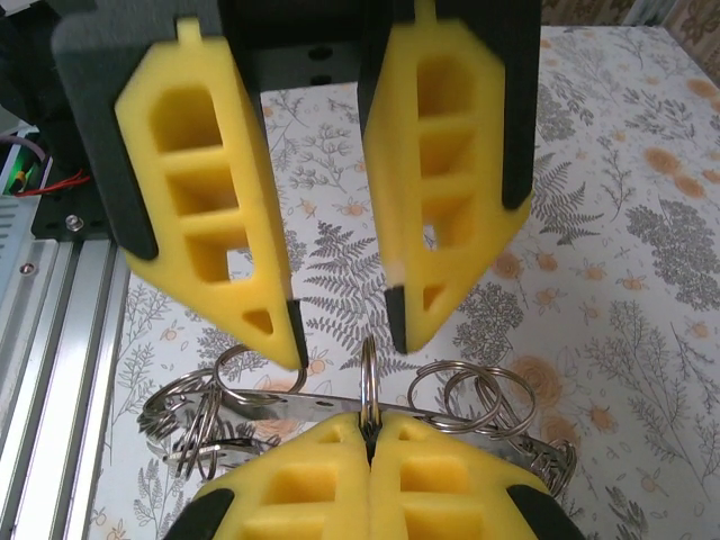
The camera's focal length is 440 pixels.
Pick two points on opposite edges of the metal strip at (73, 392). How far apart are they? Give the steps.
Physical size ~ 2.8 cm
Endpoints: (50, 387), (88, 396)
Apparent size = sqrt((88 - 50)**2 + (396 - 387)**2) = 39 px
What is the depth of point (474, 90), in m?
0.078
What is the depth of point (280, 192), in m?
0.417
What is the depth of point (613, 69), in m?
0.580
